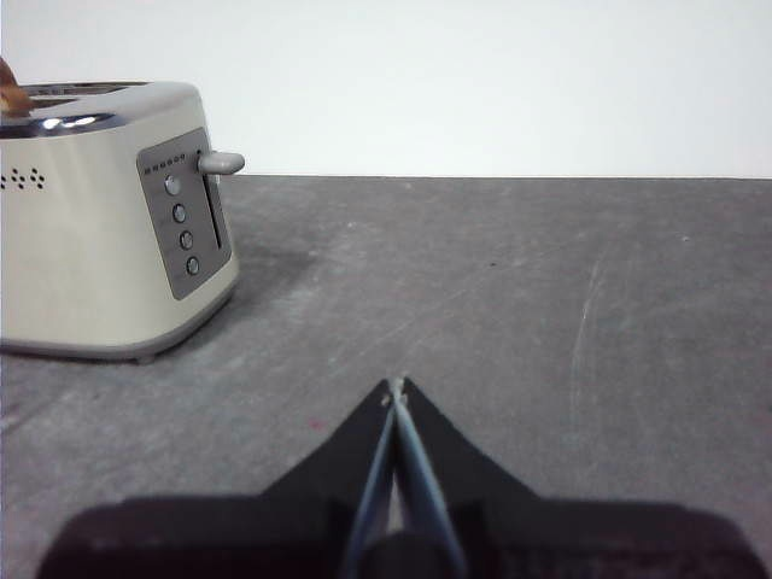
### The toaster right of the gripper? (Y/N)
N.

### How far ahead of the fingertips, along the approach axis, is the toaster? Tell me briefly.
Roughly 233 millimetres.

